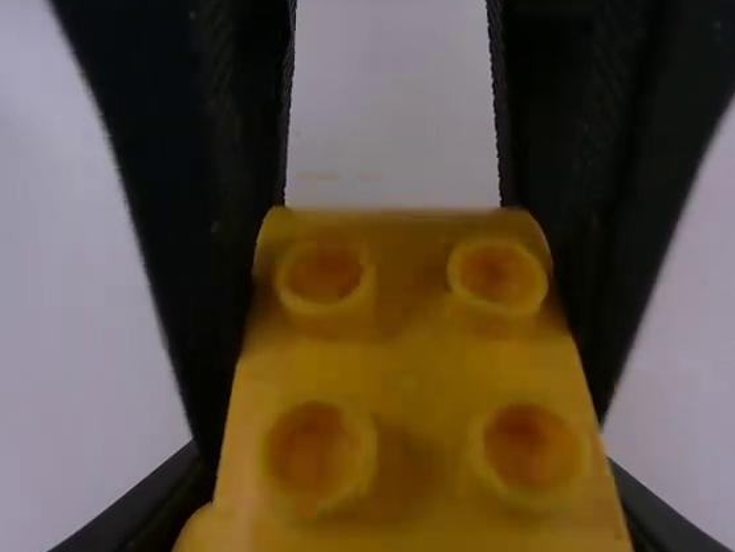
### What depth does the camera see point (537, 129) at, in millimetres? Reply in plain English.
The camera sees point (537, 129) at a depth of 76 millimetres.

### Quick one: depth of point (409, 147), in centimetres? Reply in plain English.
Seen from the camera, point (409, 147) lies at a depth of 16.0 centimetres.

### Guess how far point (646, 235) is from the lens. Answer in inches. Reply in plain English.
From where the picture was taken, point (646, 235) is about 2.0 inches away.

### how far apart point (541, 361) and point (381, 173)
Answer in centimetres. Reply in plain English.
Straight-line distance, point (541, 361) to point (381, 173): 10.7 centimetres.

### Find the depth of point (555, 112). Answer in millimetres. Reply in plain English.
Point (555, 112) appears at a camera distance of 75 millimetres.

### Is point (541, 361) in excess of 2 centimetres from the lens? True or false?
true

